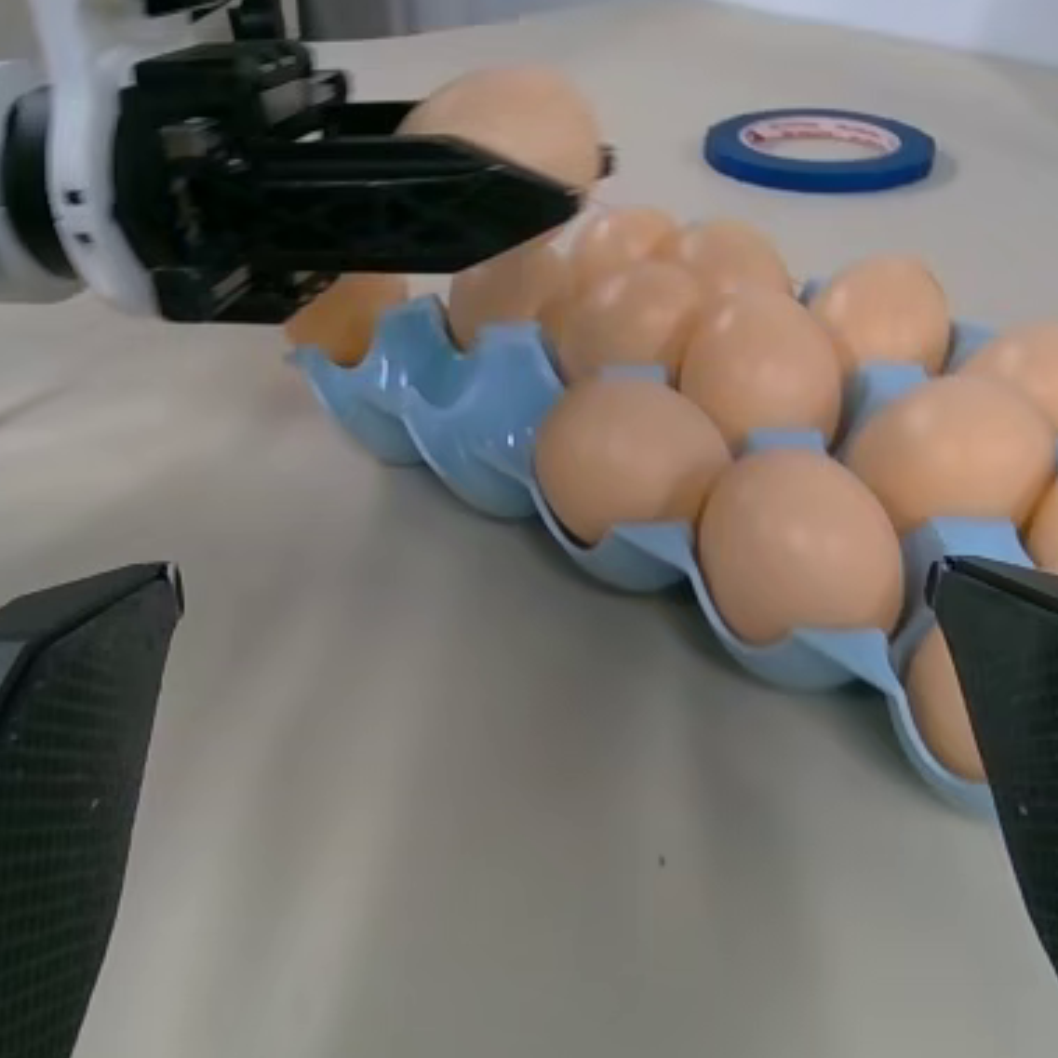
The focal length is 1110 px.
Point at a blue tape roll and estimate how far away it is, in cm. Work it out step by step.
Pixel: (738, 146)
Endpoints: (704, 150), (933, 150)
Size in the image = 933 - 704 = 229 px
True size ~ 11.7 cm
Depth = focal length * true size / size in the image = 1110 * 11.7 / 229 = 56.7 cm
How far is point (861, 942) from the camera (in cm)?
19.3
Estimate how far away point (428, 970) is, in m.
0.19
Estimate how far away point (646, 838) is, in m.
0.21
